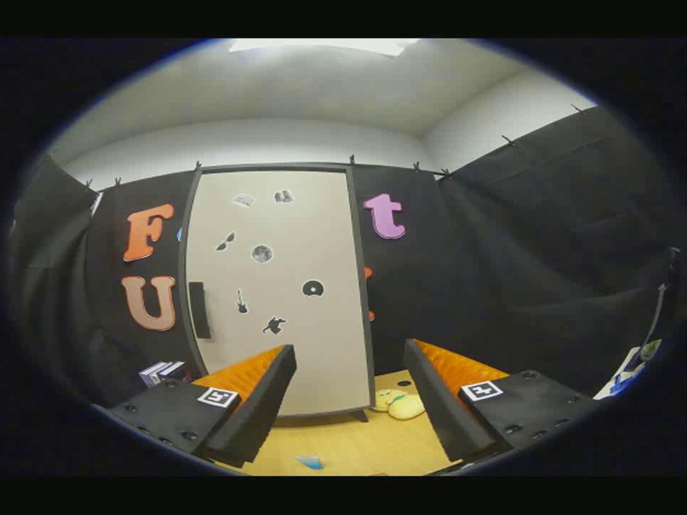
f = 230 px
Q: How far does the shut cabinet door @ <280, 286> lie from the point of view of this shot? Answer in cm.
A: 49.1
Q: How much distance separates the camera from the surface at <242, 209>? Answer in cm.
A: 51.0
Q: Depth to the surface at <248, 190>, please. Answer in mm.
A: 526
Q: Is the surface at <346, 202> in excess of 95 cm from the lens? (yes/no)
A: no
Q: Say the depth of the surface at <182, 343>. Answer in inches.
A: 30.3
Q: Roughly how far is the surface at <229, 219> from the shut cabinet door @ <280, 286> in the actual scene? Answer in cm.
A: 21.8
